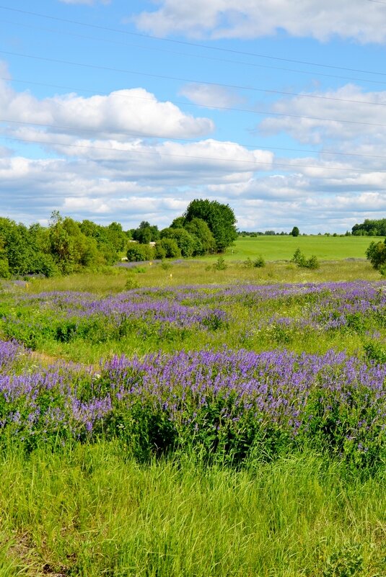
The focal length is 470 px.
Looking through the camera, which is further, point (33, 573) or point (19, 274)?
point (19, 274)

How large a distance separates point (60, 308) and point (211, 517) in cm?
1092

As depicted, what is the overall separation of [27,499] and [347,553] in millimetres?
1978

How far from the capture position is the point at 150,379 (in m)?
4.86

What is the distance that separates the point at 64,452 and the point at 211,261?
2378 inches

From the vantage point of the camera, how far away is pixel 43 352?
345 inches

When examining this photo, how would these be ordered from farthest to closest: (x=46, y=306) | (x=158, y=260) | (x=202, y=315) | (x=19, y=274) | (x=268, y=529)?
1. (x=158, y=260)
2. (x=19, y=274)
3. (x=46, y=306)
4. (x=202, y=315)
5. (x=268, y=529)

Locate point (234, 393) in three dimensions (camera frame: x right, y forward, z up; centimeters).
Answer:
(38, 438, -98)

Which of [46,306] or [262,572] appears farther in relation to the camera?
[46,306]

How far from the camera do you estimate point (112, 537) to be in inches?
104

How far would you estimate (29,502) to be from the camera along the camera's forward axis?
292 centimetres

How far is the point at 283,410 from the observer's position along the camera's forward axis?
14.3ft

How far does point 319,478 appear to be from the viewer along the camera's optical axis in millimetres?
3656

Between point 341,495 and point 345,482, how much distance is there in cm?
18

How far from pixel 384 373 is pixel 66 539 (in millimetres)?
3951

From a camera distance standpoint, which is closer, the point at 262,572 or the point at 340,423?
the point at 262,572

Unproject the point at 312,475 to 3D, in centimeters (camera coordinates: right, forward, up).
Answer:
(93, 366, -145)

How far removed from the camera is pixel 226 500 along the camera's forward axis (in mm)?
3131

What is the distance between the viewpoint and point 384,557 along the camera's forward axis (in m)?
2.68

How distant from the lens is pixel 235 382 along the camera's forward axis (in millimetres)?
4730

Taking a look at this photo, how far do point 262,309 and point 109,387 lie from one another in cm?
748

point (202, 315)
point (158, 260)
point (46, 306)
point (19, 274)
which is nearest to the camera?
point (202, 315)

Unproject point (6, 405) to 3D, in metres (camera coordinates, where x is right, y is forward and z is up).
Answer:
(-1.68, 4.24, -1.06)
